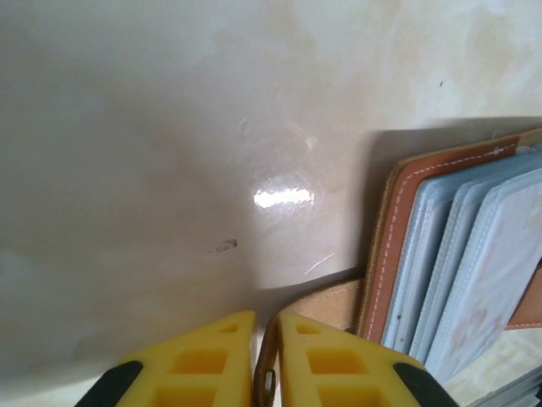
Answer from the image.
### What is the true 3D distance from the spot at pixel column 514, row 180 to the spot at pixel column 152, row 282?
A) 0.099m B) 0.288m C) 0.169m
A)

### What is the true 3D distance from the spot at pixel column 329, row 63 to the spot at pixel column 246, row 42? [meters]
0.020m

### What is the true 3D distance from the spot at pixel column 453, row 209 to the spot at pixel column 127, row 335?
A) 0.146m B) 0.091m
B)

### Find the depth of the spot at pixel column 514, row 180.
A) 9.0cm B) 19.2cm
A)

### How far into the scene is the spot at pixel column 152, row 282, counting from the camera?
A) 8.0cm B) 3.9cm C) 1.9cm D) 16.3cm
A)

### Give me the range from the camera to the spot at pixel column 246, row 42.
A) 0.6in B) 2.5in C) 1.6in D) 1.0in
B)

